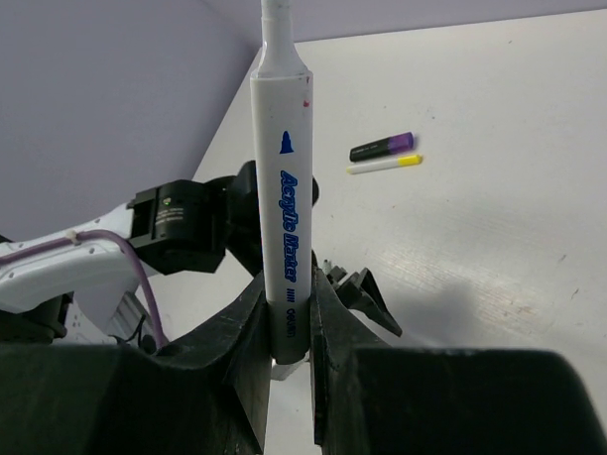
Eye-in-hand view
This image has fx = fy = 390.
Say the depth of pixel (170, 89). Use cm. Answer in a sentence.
Pixel (170, 89) lies at roughly 92.6cm from the camera.
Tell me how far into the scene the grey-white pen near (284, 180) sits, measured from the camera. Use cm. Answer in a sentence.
The camera sees the grey-white pen near (284, 180) at a depth of 8.8cm.
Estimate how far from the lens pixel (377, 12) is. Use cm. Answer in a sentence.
The z-distance from the camera to pixel (377, 12) is 65.1cm.
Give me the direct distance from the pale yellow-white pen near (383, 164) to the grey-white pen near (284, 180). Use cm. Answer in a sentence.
The pale yellow-white pen near (383, 164) and the grey-white pen near (284, 180) are 50.5cm apart.
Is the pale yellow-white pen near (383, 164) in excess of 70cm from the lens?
nope
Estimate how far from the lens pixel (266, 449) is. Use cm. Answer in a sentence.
From the lens, pixel (266, 449) is about 53.9cm away.
